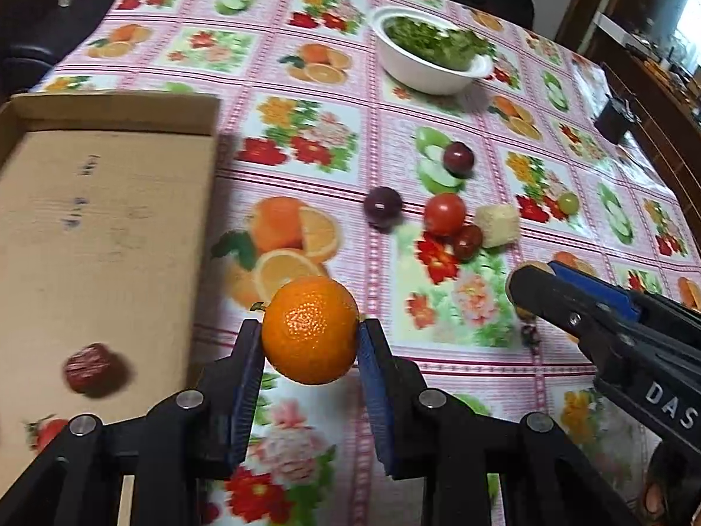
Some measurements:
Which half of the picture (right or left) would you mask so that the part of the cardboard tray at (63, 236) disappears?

left

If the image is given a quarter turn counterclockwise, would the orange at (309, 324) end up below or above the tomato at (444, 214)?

below

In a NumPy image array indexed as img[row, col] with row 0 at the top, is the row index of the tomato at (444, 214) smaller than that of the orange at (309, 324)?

yes

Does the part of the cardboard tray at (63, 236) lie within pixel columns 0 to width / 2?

yes

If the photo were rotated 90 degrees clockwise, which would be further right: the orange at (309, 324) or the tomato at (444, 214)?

the tomato

